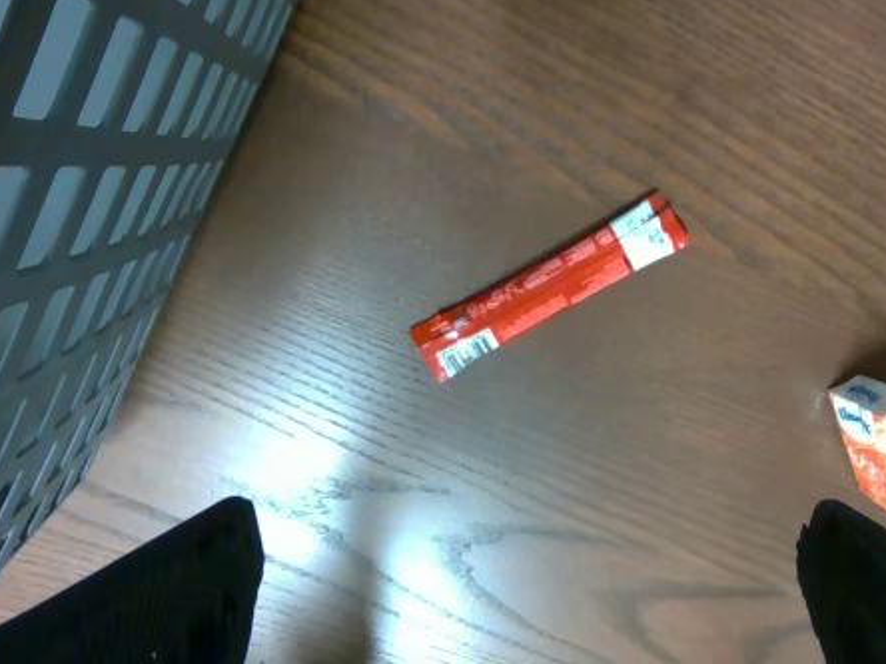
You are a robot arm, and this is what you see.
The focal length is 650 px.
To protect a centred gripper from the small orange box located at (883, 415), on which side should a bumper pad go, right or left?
right
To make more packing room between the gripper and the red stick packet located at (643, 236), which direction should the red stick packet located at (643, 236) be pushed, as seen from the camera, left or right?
right
